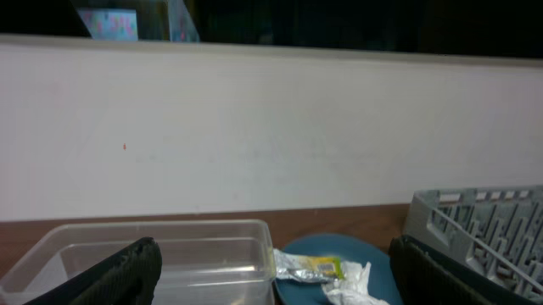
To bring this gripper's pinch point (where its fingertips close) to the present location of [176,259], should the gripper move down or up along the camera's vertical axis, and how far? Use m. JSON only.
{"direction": "down", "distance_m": 0.144}

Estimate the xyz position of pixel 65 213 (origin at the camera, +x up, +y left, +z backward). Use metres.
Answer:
(-0.135, 0.459, -0.601)

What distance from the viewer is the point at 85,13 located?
0.51 metres

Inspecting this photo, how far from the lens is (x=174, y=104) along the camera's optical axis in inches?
22.19

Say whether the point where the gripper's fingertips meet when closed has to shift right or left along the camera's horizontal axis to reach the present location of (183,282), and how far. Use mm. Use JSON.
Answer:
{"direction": "left", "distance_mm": 146}

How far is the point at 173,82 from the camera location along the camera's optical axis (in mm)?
550

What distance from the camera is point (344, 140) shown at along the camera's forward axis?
0.65m

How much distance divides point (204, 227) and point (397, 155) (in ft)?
1.64

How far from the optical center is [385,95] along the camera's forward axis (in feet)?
2.07

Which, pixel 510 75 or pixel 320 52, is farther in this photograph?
pixel 510 75

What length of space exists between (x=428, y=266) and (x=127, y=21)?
2.024 feet

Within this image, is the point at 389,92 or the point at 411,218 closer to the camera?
the point at 411,218

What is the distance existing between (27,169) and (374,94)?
0.75 metres

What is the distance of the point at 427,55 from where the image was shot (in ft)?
2.04

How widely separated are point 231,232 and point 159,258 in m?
0.36

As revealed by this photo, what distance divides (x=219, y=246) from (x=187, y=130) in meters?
0.26

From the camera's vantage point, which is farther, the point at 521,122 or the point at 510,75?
the point at 521,122

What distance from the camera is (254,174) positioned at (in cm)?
64.2

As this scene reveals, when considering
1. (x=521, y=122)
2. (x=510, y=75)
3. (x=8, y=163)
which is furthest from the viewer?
(x=521, y=122)

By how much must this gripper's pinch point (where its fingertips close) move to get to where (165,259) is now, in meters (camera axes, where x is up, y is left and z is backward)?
(-0.143, 0.177, -0.357)

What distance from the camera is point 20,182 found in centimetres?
56.4

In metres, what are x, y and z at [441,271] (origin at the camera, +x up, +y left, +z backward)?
(-0.030, -0.042, -0.069)

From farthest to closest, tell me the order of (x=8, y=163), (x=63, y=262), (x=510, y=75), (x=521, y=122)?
(x=521, y=122) > (x=510, y=75) > (x=8, y=163) > (x=63, y=262)

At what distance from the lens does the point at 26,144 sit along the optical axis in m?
0.54

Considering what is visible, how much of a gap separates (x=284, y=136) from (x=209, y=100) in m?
0.18

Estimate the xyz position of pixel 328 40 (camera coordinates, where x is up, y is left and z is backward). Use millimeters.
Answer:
(242, -118, -590)

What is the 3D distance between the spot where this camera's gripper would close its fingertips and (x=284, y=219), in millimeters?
560
